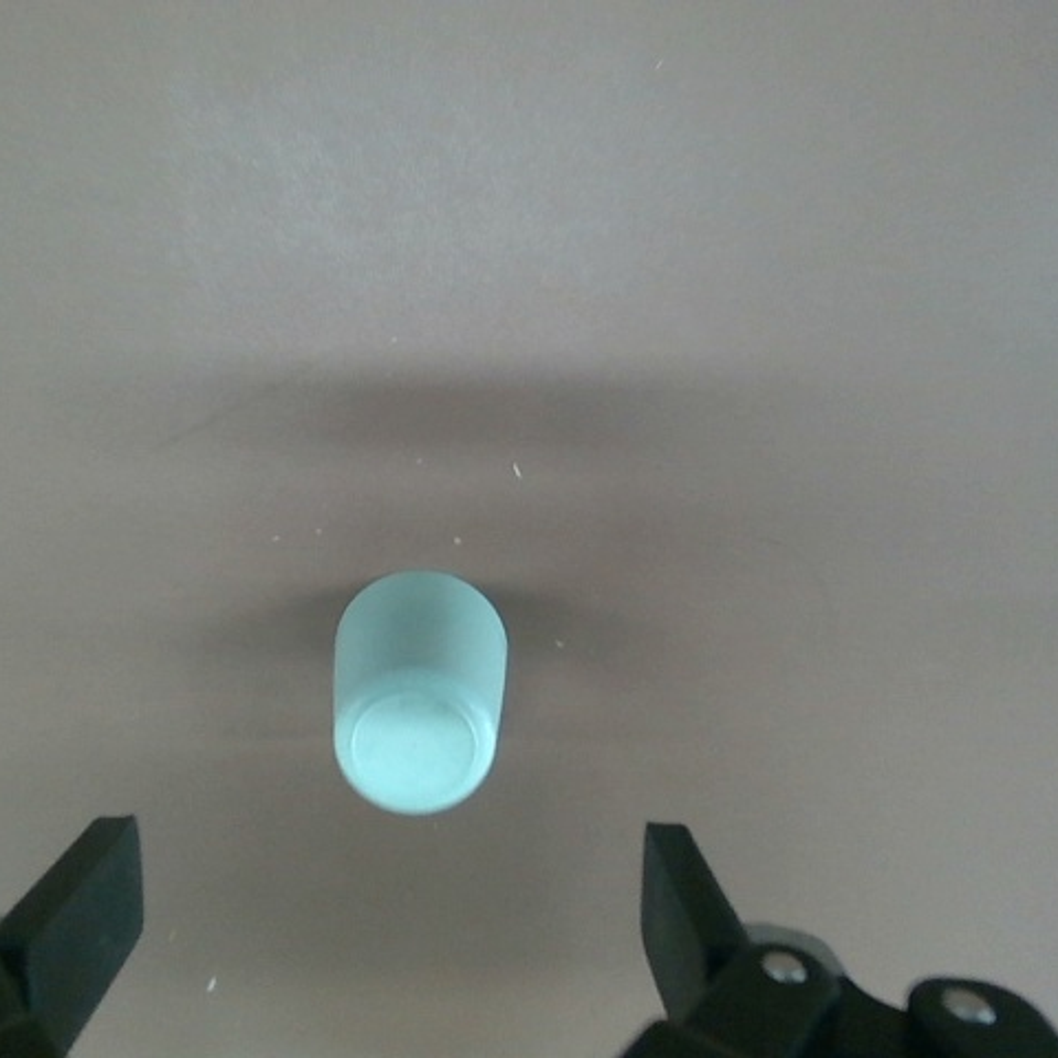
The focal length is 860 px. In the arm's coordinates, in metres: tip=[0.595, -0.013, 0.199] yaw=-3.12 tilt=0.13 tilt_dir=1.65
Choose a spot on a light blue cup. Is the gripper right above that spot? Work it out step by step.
Light blue cup: pixel (419, 644)
Where the gripper would land: (422, 556)
Gap right in the image ≈ 0.000 m
Gap up in the image ≈ -0.017 m
Image right, in the arm's axes = (cos(yaw), sin(yaw)) = (cos(-3.12), sin(-3.12)) = (-1.000, -0.022)
Image up, in the arm's axes = (-sin(yaw), cos(yaw)) = (0.022, -1.000)
Move = gap right × image right + gap up × image up = 0.000 × (-1.000, -0.022) + (-0.017) × (0.022, -1.000) = (0.000, 0.017) m
Target = tip + move = (0.595, -0.013) + (0.000, 0.017) = (0.595, 0.004) m
Distance to move = √(0.000² + 0.017²) = 0.017 m
Lined up (within 0.02 m)? 0.017 < 0.02, so yes
